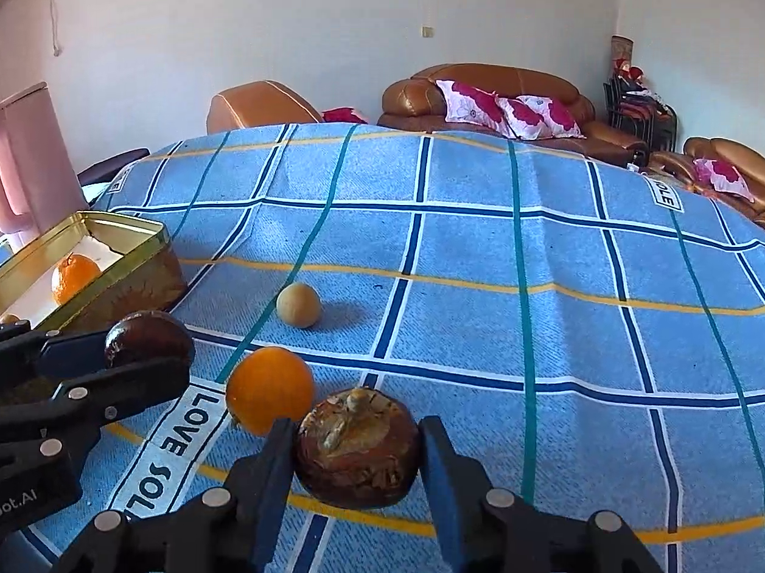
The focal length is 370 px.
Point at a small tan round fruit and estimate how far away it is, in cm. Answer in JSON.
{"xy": [297, 305], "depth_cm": 20.8}
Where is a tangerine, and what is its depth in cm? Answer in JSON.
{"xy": [270, 384], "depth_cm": 14.7}
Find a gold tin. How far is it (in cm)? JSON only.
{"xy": [145, 277], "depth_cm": 22.0}
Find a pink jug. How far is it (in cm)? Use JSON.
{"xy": [50, 192], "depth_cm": 34.1}
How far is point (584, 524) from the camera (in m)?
0.066
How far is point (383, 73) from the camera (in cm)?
219.3
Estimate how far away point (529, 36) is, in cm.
220.5
